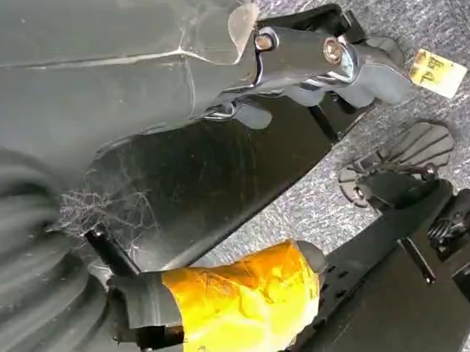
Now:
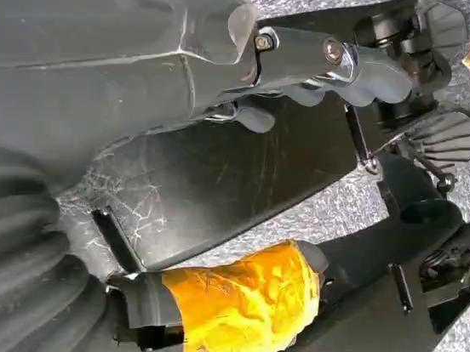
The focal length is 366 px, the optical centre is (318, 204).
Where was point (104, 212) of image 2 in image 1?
[97, 233]
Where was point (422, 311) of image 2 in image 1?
[447, 281]
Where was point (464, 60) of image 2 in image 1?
[408, 78]
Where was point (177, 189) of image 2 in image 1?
[164, 192]
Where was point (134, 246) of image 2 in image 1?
[132, 259]
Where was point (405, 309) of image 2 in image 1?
[428, 280]
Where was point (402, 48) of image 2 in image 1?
hidden
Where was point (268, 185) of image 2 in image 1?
[252, 175]
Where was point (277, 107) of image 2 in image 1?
hidden
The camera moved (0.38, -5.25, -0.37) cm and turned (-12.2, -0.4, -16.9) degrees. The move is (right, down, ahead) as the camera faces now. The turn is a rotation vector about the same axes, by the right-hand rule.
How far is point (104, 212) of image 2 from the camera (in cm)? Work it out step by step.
Same point in image 1: (97, 233)
Lens distortion: small
Corrected for the turn = (97, 233) rotated by (12.2, 0.4, 16.9) degrees = (108, 89)
Shift in y = 89 - 212 = -123 px
Pixels from centre = 89 - 204 = -115 px
Depth = (focal length × move down - pixels from centre × move ahead) / shift = (366 × (-5.25) - (-115) × (-0.37)) / (-123) = (-1921.5 - 42.55) / (-123) = -1964.05 / (-123) = 16.0 cm
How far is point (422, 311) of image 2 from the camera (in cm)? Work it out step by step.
Same point in image 1: (447, 281)
Lens distortion: small
Corrected for the turn = (447, 281) rotated by (12.2, 0.4, 16.9) degrees = (430, 236)
Shift in y = 236 - 311 = -75 px
Pixels from centre = 236 - 204 = 32 px
Depth = (focal length × move down - pixels from centre × move ahead) / shift = (366 × (-5.25) - 32 × (-0.37)) / (-75) = (-1921.5 - (-11.84)) / (-75) = -1909.66 / (-75) = 25.5 cm
